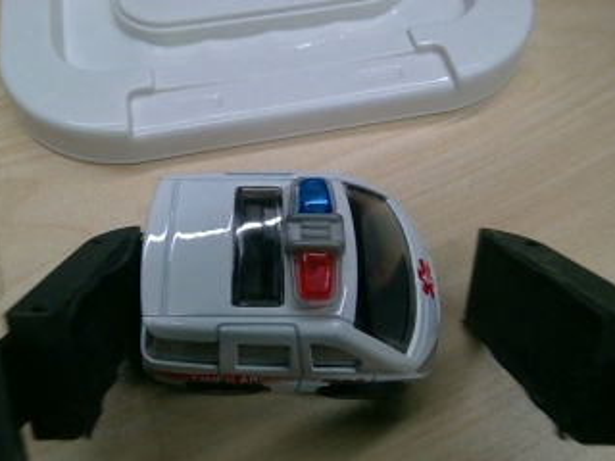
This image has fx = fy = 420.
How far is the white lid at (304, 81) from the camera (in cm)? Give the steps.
Actual size ≈ 15.2 cm
Endpoints: (2, 81), (506, 81)
Size in the image = 506 - 2 = 504 px
Depth = focal length × actual size / size in the image = 420 × 15.2 / 504 = 12.7 cm
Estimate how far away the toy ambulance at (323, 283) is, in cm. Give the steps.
Actual size ≈ 5.3 cm
Endpoints: (140, 271), (438, 292)
Size in the image = √((438 - 140)² + (292 - 271)²) = 299 px
Depth = focal length × actual size / size in the image = 420 × 5.3 / 299 = 7.4 cm
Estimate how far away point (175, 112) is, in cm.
11.7
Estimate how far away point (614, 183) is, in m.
0.12
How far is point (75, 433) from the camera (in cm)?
6.7
